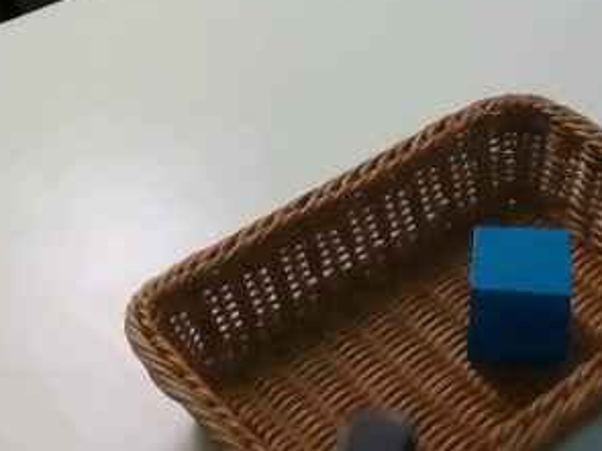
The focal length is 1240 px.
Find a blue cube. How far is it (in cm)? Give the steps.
Location: (521, 286)
Edge pixels: (517, 364), (524, 229)
Size in the image = √((524 − 517)² + (364 − 229)²) = 135 px
True size ≈ 7.0 cm
Distance from the camera = focal length × true size / size in the image = 1240 × 7.0 / 135 = 64.3 cm
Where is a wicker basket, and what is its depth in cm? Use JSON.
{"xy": [325, 315], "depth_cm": 68.6}
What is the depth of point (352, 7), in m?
0.96
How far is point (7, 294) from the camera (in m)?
0.72
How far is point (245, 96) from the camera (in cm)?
86.9
